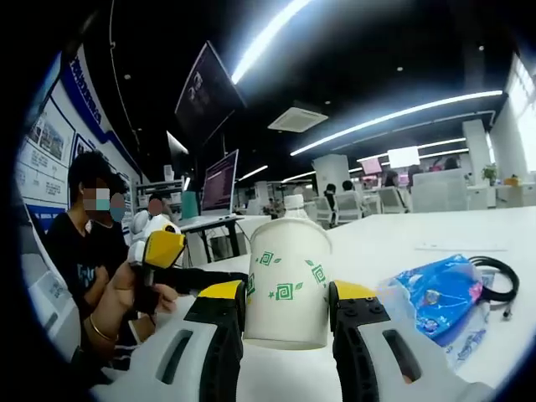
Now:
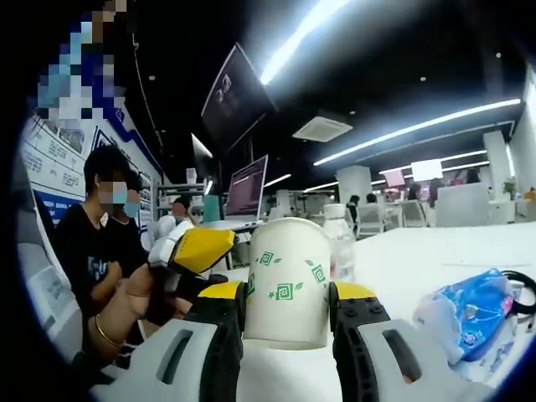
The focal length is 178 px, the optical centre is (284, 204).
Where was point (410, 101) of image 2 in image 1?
[386, 91]
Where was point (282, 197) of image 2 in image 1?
[261, 188]
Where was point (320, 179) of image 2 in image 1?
[297, 169]
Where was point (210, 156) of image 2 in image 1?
[186, 152]
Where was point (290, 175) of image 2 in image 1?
[267, 166]
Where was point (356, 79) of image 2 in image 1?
[330, 71]
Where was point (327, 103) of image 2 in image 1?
[301, 94]
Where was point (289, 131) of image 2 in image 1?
[264, 122]
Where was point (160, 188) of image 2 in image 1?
[139, 188]
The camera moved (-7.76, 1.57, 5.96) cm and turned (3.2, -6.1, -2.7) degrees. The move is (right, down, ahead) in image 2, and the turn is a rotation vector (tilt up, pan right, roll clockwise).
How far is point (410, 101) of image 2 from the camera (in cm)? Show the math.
In image 1: (386, 91)
Lens distortion: too large to triangulate
Depth by eye ≈ 235.7 cm
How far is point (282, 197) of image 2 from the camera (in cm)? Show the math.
In image 1: (261, 188)
Lens distortion: small
Without the rotation = (261, 188) rotated by (-3.2, 6.1, 2.7) degrees = (281, 197)
Parallax in x = 281 - 282 = -1 px, too small to triangulate
Depth by eye ≈ 546.6 cm
